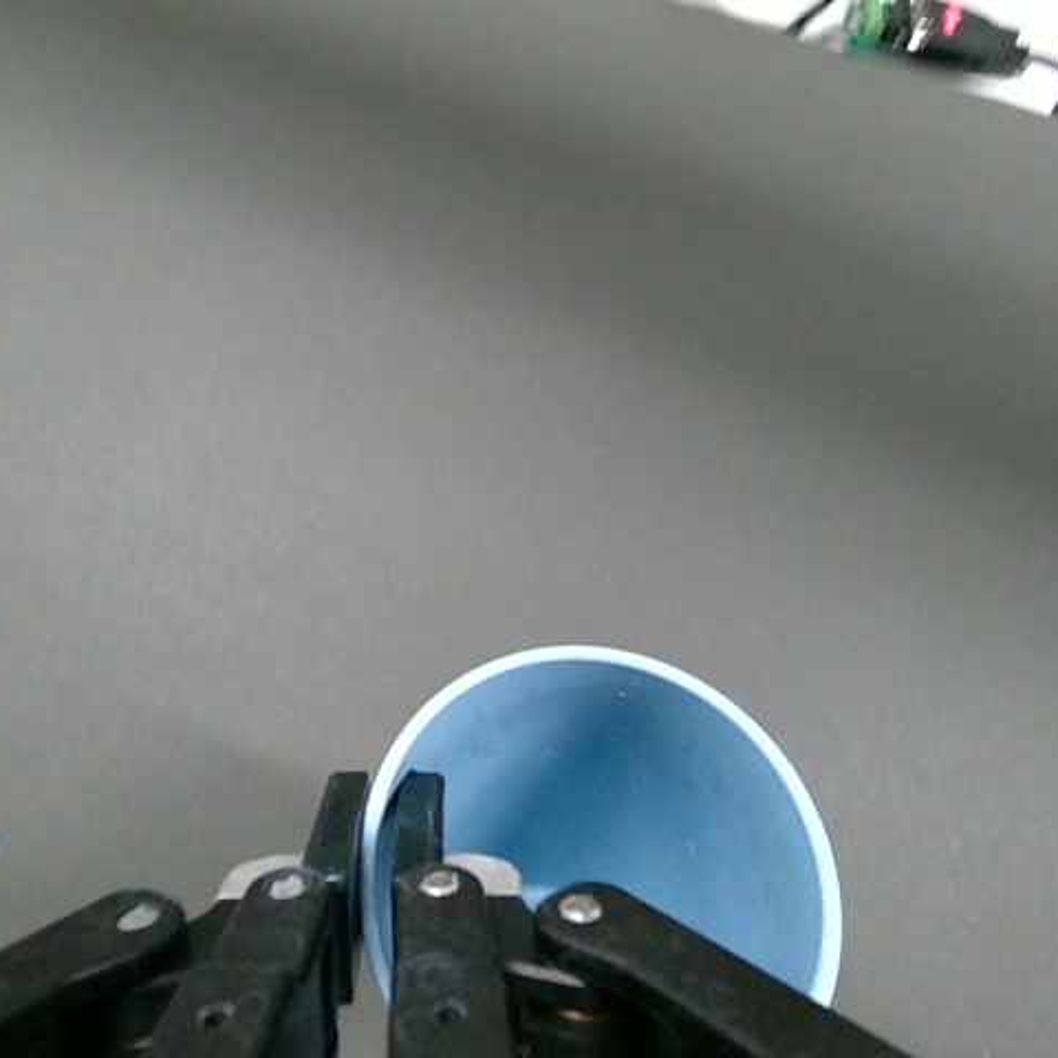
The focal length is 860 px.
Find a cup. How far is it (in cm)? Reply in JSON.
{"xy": [594, 761], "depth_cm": 19.0}
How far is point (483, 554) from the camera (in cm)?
32.8
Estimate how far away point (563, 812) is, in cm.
20.6
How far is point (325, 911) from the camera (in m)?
0.117
